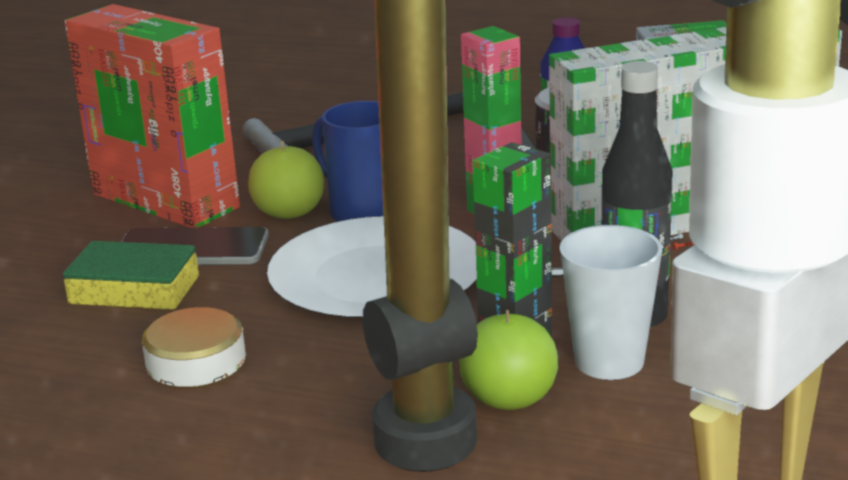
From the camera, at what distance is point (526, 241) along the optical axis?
1.132 meters

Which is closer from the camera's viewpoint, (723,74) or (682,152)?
(723,74)

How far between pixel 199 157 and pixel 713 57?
1.710 feet

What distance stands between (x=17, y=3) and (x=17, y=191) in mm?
770

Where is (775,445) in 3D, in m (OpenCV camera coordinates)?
(0.267, 0.156, 1.066)

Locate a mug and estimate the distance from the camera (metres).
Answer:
(351,159), 1.411 metres

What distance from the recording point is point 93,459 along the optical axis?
1.091m

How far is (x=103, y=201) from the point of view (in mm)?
1530

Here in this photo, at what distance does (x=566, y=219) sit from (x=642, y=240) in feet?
0.690

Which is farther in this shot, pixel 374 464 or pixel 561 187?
pixel 561 187

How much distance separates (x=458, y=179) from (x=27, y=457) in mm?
609

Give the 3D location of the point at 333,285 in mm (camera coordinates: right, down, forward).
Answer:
(-85, 43, 1322)

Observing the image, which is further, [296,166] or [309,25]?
[309,25]

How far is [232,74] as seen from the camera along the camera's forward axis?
1884 millimetres

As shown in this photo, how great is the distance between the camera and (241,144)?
1659 millimetres

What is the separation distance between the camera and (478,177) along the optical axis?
112.1 cm

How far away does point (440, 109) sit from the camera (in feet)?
3.093

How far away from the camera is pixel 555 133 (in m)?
1.354
